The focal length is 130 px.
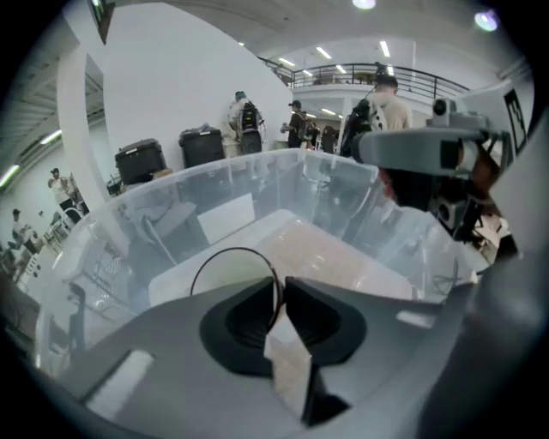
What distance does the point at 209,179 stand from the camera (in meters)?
0.254

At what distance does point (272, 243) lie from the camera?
0.455m

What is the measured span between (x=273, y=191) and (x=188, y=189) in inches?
9.94

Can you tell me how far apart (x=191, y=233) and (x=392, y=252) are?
0.567 m

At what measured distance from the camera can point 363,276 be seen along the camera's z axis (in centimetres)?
33.9

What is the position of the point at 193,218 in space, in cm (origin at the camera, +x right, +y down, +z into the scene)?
(-17.9, 0.8, 25.5)

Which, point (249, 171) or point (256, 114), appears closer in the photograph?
point (249, 171)

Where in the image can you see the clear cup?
(233,269)

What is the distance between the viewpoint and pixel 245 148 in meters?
2.113

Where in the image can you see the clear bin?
(171, 201)

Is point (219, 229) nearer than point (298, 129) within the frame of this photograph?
Yes

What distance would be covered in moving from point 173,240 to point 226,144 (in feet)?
7.467

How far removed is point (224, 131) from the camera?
7.026ft

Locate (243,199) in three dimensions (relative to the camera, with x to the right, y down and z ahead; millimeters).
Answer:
(-86, -41, 339)

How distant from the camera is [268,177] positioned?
1.235 ft

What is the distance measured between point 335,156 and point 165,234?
486 mm

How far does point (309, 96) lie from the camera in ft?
12.977

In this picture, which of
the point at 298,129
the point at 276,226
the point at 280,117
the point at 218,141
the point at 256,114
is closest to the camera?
the point at 276,226

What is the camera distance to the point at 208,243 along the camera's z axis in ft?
1.012
